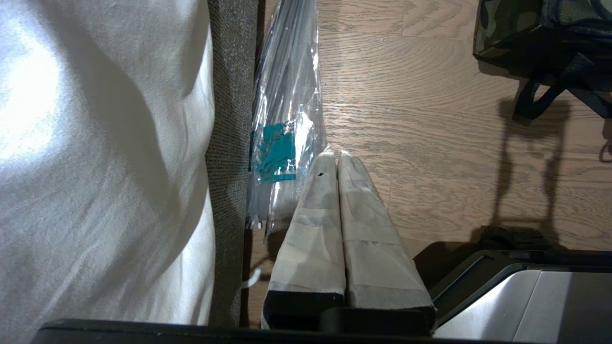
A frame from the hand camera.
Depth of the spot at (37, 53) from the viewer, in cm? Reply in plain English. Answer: Looking through the camera, the spot at (37, 53) is about 10.7 cm away.
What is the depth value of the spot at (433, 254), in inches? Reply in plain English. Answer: The spot at (433, 254) has a depth from the camera of 23.6 in.
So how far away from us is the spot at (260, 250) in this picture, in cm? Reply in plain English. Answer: The camera is separated from the spot at (260, 250) by 59.5 cm.
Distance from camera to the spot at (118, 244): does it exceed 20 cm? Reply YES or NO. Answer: NO
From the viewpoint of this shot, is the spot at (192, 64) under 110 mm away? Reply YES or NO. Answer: NO
